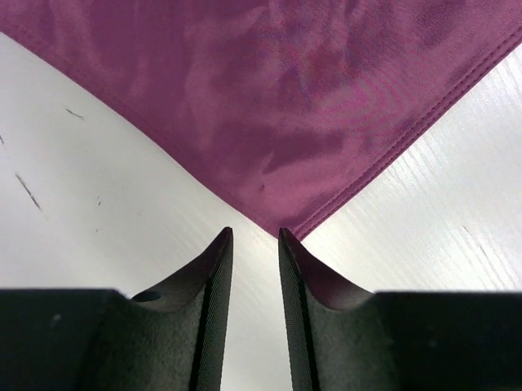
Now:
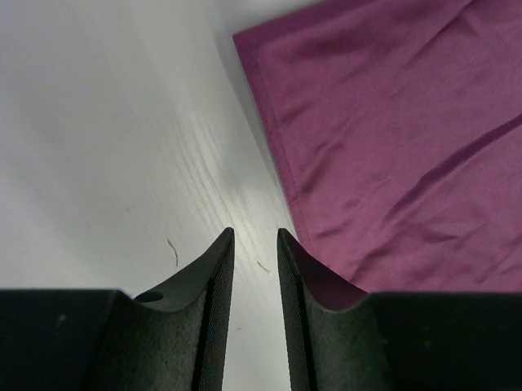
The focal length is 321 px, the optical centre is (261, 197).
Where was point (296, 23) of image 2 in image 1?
out of view
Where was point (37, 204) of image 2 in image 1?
out of view
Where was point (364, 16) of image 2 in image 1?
out of view
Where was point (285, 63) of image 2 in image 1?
out of view
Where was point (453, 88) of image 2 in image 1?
out of view
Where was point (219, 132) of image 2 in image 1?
out of view
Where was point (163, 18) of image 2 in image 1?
out of view
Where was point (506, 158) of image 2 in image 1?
out of view
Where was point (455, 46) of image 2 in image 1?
out of view
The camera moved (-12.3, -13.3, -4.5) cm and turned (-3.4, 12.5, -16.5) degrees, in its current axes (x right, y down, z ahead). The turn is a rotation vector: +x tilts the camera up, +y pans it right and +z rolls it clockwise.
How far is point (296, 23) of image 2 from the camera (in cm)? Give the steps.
Match in image 1: out of view, so can't triangulate
Depth ~ 13.7 cm
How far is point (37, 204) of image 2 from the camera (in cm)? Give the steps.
Match in image 1: out of view, so can't triangulate
Depth ~ 17.5 cm
